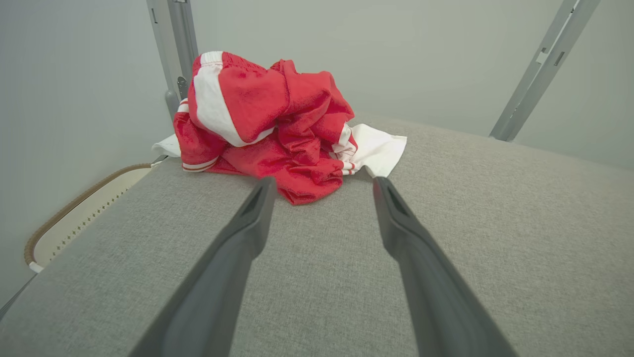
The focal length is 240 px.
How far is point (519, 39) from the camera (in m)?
0.579
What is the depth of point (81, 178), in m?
0.508
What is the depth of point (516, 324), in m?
0.180
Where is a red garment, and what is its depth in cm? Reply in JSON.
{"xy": [260, 127], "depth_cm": 23.4}
